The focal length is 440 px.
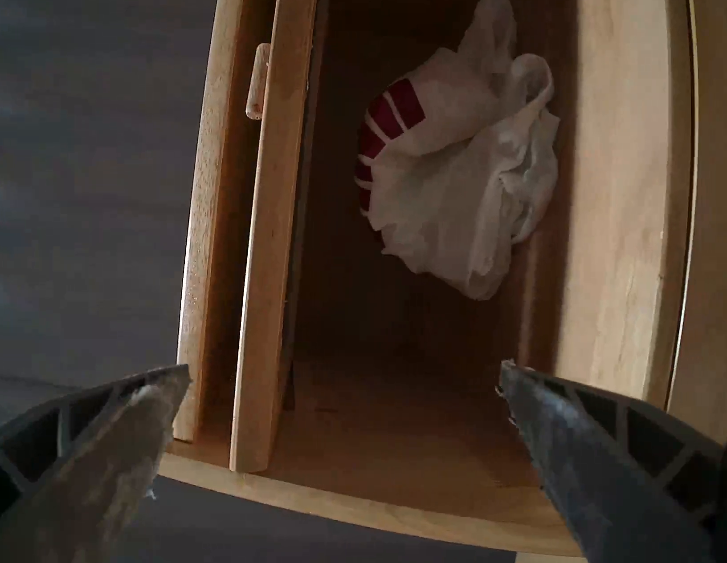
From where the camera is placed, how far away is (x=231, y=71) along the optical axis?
0.210 m

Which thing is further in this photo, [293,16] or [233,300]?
[233,300]

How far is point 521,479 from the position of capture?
224 mm

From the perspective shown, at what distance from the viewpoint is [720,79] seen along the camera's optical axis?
16.5 centimetres

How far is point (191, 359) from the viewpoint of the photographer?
8.82 inches

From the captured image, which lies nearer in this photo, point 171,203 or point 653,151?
point 653,151

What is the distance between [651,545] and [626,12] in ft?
0.748

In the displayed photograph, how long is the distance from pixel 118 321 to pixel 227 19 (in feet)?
3.152

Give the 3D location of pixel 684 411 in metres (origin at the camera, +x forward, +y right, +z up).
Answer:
(0.177, 0.141, -0.058)

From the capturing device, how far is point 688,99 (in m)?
0.165

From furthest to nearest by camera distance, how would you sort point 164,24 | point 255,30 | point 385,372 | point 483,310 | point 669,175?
1. point 164,24
2. point 385,372
3. point 483,310
4. point 255,30
5. point 669,175

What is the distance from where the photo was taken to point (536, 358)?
0.259m

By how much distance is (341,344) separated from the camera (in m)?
0.507

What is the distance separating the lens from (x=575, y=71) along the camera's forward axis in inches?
8.93

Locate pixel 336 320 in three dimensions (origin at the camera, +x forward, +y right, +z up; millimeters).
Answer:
(516, -32, -47)

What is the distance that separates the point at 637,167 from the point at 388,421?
21.0 cm

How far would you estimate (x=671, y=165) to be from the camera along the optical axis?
0.166 meters

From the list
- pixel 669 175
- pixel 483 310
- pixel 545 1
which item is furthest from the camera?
pixel 483 310

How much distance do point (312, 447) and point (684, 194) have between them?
0.717ft

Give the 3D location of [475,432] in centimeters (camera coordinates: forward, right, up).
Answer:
(28.3, 7.3, -9.9)

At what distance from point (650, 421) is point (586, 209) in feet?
0.555

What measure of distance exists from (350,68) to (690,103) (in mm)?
390

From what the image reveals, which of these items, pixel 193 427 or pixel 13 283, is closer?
pixel 193 427
